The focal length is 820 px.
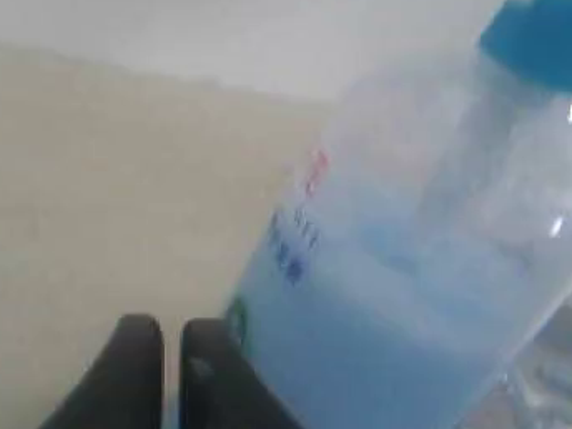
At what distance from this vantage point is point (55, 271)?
0.384 metres

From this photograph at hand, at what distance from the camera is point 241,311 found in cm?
26.9

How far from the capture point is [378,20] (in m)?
0.674

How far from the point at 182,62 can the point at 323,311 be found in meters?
0.421

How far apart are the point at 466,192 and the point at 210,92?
44.0cm

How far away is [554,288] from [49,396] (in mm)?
193

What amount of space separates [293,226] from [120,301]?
0.162m

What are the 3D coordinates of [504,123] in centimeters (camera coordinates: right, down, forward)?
(5.7, -2.4, 22.7)

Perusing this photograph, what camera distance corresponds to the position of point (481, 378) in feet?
0.809

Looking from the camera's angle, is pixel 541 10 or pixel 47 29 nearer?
pixel 541 10

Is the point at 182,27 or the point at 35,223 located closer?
the point at 35,223

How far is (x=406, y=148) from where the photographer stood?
0.231 meters

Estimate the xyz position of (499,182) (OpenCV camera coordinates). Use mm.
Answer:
(56, -9, 225)

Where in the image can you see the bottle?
[421,276]

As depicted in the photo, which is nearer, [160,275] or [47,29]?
[160,275]

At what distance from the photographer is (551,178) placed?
227 mm

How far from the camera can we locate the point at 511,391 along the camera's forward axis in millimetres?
448

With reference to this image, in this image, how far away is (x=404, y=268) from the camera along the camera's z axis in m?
0.229
